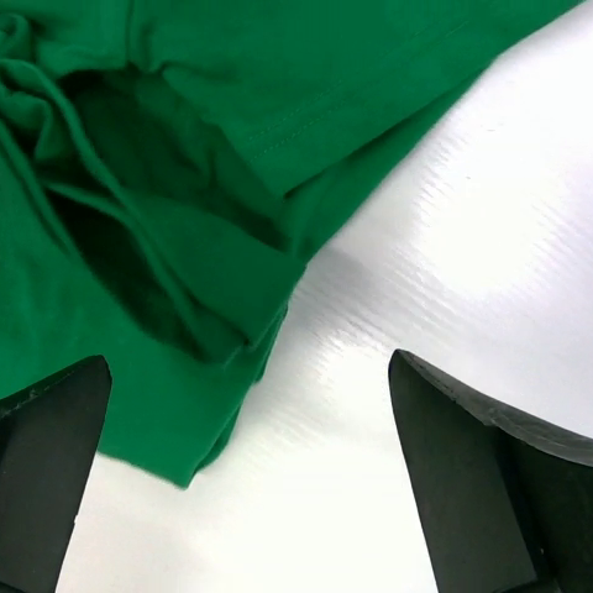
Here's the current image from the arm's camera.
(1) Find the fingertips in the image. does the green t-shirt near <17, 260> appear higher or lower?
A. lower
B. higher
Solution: B
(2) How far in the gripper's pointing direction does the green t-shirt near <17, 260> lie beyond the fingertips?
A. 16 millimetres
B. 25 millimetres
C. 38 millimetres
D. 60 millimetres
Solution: D
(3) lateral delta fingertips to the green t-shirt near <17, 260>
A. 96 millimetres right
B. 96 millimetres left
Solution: B
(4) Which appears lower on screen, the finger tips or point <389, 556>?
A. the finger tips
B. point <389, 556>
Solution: B
